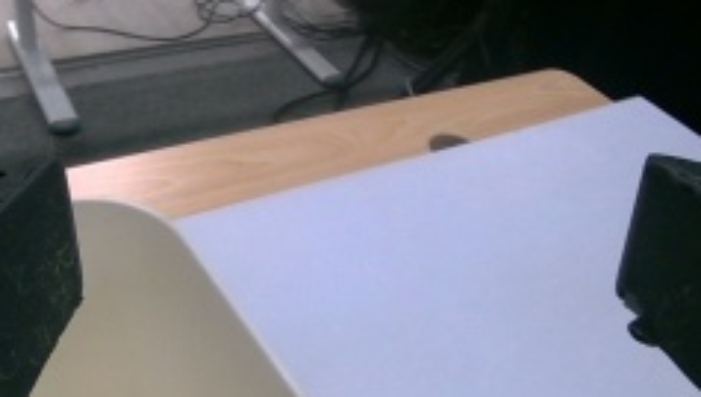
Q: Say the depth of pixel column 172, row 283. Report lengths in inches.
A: roughly 8.4 in
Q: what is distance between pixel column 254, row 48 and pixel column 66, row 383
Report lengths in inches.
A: roughly 73.6 in
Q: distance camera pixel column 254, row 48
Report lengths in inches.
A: roughly 80.2 in
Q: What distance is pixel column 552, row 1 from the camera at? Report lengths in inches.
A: roughly 62.6 in
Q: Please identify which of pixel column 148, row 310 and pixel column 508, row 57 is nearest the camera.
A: pixel column 148, row 310
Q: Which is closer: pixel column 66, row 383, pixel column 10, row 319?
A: pixel column 10, row 319
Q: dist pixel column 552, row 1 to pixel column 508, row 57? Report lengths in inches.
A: roughly 6.4 in
